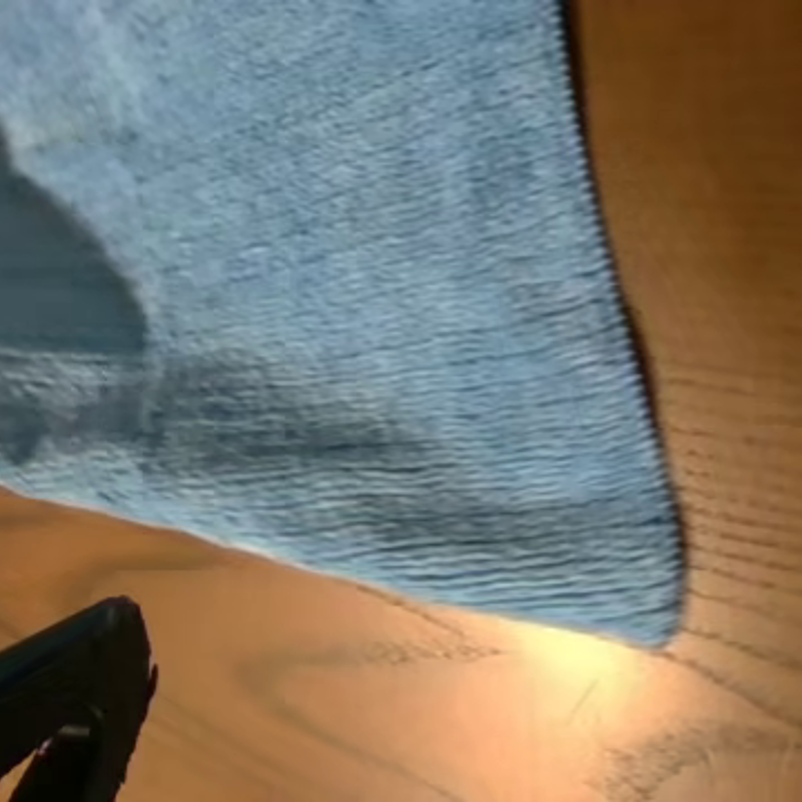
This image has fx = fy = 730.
> aligned with the blue cloth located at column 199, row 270 within 39 mm?
a) Yes
b) No
b
> Tell me how much farther the gripper must advance to line up with the blue cloth.
a) 1375 mm
b) 149 mm
c) 656 mm
d) 313 mm
b
